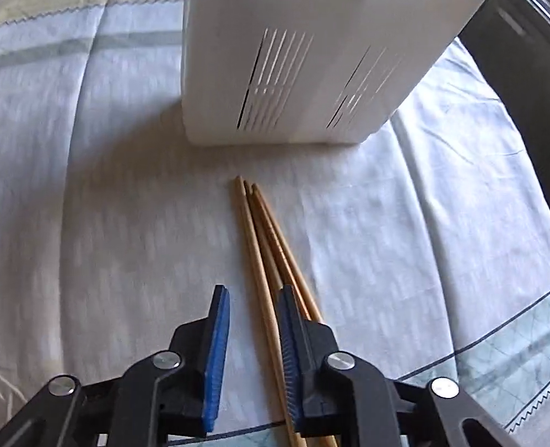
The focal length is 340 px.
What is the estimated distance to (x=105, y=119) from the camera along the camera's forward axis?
197 mm

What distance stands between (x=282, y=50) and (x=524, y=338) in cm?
28.8

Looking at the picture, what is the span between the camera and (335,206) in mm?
216

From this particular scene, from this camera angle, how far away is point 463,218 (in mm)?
244

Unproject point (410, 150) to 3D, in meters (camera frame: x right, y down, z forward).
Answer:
(0.110, -0.058, 0.255)

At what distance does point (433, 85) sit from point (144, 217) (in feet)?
1.006

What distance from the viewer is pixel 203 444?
0.144 m

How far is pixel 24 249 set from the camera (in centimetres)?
15.4

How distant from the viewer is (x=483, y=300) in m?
0.221

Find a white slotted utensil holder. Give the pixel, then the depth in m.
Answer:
(312,34), 0.133 m

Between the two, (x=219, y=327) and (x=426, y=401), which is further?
(x=219, y=327)

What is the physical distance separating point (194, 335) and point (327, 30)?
5.18 inches

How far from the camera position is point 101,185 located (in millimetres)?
181

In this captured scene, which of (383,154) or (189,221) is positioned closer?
(189,221)

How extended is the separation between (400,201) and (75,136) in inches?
8.94

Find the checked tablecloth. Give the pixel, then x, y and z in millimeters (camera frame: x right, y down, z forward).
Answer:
(36, 211), at (-139, -6, 164)

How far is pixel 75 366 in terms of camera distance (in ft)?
0.462

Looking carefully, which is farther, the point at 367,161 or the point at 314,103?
the point at 367,161

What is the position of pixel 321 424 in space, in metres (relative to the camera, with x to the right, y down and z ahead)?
(0.011, 0.045, 0.066)
